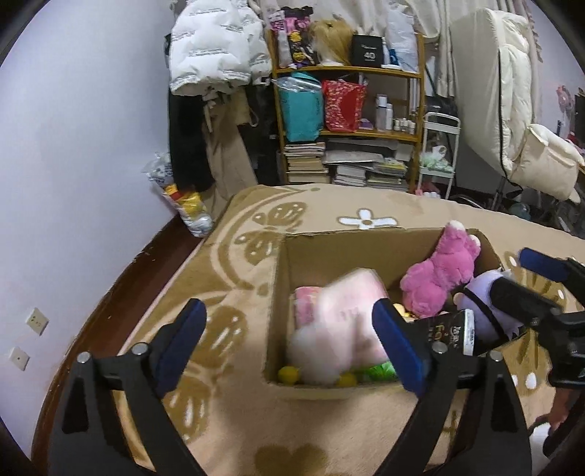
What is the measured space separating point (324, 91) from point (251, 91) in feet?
1.248

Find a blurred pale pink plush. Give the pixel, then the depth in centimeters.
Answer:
(339, 325), 16.0 centimeters

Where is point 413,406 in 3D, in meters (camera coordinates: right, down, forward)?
(0.137, 0.185, 0.169)

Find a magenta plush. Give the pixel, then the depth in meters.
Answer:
(438, 278), 0.201 meters

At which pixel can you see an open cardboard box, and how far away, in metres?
(365, 234), 0.221 metres

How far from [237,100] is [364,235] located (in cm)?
98.1

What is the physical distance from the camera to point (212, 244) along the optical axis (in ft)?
1.414

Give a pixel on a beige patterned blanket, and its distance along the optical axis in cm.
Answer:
(234, 420), 17.8 cm

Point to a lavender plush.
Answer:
(482, 293)

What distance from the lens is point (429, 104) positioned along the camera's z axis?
77.6 centimetres

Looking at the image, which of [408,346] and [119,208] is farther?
[119,208]

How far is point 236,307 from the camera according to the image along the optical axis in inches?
11.80

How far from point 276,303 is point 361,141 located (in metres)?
1.062

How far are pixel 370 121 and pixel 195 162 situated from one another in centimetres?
90.7

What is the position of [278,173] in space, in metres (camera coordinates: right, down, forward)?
(-0.058, -0.353, 1.174)

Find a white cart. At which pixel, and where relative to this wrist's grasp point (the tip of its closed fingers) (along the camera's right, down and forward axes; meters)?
(438, 154), offset (0.744, -0.456, 0.757)

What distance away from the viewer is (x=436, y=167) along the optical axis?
2.903ft

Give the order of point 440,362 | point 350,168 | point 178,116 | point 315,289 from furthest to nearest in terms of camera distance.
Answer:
point 350,168 > point 178,116 > point 315,289 > point 440,362

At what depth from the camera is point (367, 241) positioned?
226 millimetres

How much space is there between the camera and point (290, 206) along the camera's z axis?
50.2cm

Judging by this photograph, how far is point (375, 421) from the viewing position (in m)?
0.167

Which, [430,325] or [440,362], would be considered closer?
[440,362]

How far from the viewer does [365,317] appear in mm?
156
